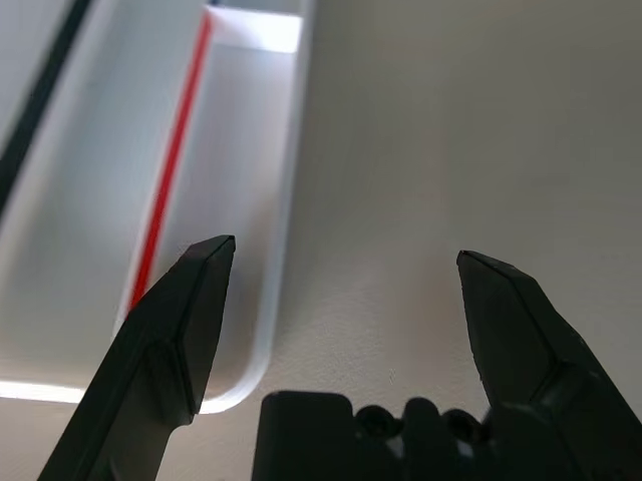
<question>The point at (x=432, y=356) vs the point at (x=261, y=131): is the first one farther from the camera? Write 1 for yes and 0 for no.</question>
<answer>0</answer>
<question>Can you tell how far the point at (x=173, y=366) is from the camera? Reply in plain English.</question>
<answer>Roughly 7.5 centimeters from the viewpoint.</answer>
<question>depth of the point at (x=446, y=246)
Reply in plain English.</question>
<answer>Somewhere near 12.2 centimeters.</answer>
<question>How far into the scene is the point at (x=204, y=28), counting from the camera? Reply in plain English.</question>
<answer>15.5 centimeters.</answer>
